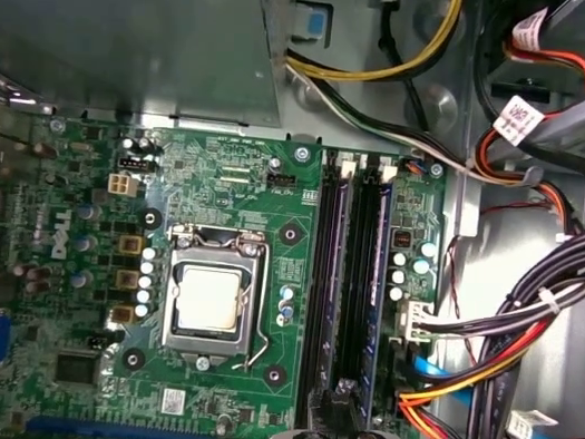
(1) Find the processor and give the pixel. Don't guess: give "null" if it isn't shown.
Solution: (213,300)
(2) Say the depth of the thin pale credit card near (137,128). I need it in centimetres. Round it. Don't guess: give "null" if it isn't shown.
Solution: null
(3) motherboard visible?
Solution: yes
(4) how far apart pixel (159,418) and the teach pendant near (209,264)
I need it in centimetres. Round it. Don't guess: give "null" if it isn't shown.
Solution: null
